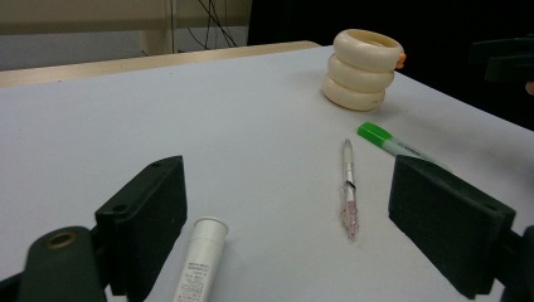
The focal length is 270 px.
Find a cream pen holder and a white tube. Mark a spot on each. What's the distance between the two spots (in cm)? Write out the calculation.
Cream pen holder: at (365, 59), depth ≈ 36.8 cm
White tube: at (207, 243), depth ≈ 18.6 cm
Difference in the image plane ≈ 25.7 cm
Depth difference = 36.8 - 18.6 = 18.2 cm
Distance = √(difference in the image plane² + depth difference²) = √(25.7² + 18.2²) = 31.5 cm
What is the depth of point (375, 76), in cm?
38.4
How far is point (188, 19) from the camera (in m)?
1.659
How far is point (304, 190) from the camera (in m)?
0.272
